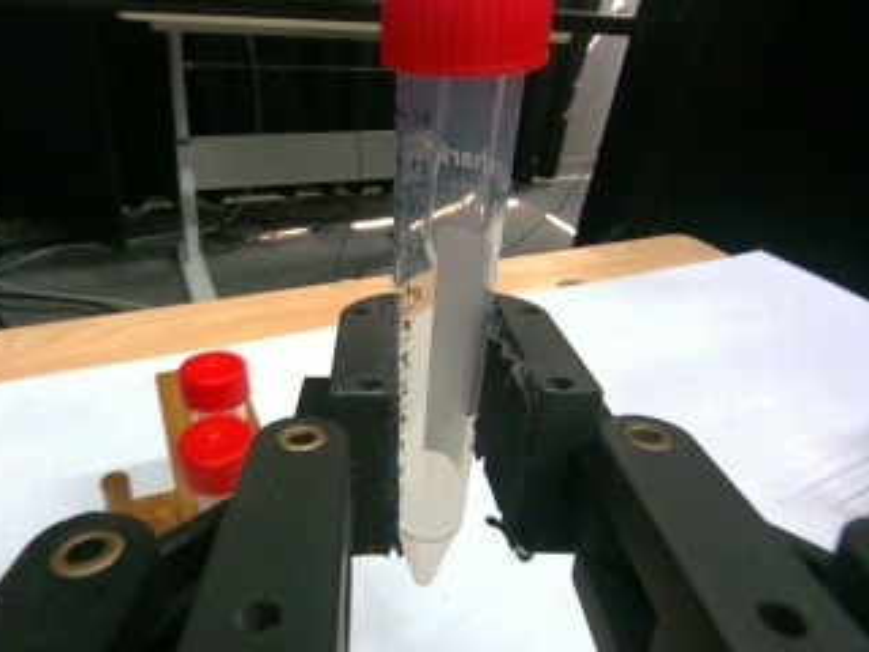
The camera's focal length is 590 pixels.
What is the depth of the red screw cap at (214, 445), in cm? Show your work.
Actual size ≈ 2.1 cm
Edges: (214, 417), (214, 493)
Size in the image = 493 - 417 = 76 px
Depth = focal length * actual size / size in the image = 590 * 2.1 / 76 = 16.3 cm
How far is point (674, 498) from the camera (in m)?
0.059
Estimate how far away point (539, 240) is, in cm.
216.4
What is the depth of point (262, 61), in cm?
179.6
